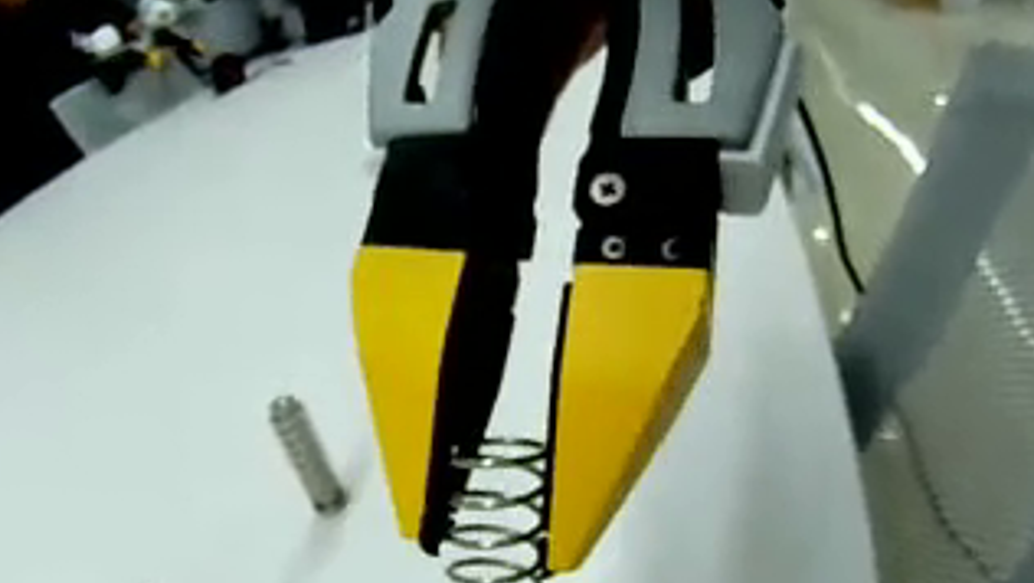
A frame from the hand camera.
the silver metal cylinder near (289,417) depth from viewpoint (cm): 26.2
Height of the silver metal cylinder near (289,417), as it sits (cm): 5.5
